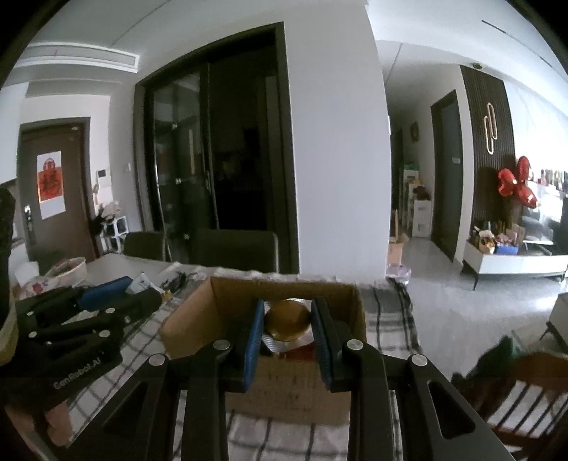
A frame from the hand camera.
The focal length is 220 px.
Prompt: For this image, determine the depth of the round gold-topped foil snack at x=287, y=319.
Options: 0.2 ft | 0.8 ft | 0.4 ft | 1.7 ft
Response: 0.4 ft

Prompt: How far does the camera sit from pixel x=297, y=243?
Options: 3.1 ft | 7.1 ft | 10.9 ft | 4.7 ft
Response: 4.7 ft

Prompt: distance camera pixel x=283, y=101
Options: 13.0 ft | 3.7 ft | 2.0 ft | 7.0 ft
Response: 3.7 ft

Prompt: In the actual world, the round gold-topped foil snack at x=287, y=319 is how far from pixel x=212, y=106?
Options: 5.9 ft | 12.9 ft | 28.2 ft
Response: 5.9 ft

